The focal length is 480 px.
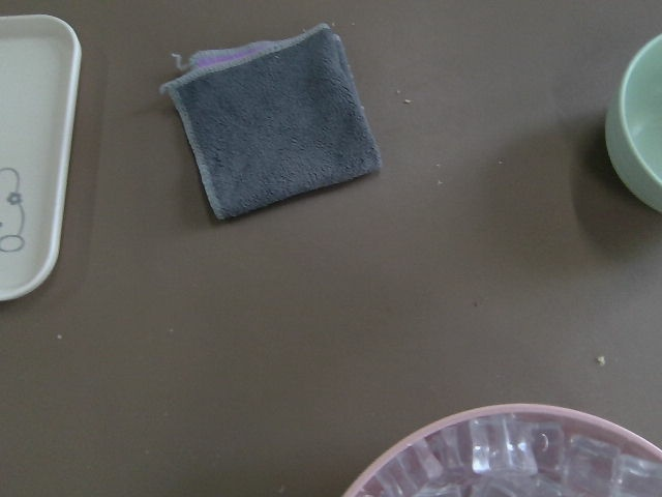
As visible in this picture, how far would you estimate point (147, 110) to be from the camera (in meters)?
0.358

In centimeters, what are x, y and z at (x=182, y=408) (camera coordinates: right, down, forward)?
(-9.6, 10.4, 30.7)

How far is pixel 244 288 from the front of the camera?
1.065 feet

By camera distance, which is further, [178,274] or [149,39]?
[149,39]

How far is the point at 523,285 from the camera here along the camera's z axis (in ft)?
1.053

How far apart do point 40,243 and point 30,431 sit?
124 mm

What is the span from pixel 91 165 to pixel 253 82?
0.435ft

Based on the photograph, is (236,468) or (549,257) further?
(549,257)

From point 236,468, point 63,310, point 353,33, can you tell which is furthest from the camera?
point 353,33

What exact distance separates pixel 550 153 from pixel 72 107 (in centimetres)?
34.8

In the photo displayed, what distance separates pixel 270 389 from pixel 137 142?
0.203 metres

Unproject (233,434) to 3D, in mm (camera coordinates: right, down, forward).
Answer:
(-63, 118, 302)

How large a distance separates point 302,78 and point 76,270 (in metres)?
0.210

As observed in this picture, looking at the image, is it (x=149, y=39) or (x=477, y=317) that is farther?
(x=149, y=39)

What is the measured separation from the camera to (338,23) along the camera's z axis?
0.373m

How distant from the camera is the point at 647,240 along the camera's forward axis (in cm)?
32.6

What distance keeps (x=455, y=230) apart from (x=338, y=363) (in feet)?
0.397

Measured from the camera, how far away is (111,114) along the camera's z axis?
1.173 feet

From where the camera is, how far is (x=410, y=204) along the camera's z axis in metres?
0.336

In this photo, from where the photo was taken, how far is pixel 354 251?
329 millimetres

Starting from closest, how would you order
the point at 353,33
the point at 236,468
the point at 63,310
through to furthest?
the point at 236,468, the point at 63,310, the point at 353,33

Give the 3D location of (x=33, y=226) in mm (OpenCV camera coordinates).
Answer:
(-211, -15, 336)

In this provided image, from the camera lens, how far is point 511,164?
34.2cm
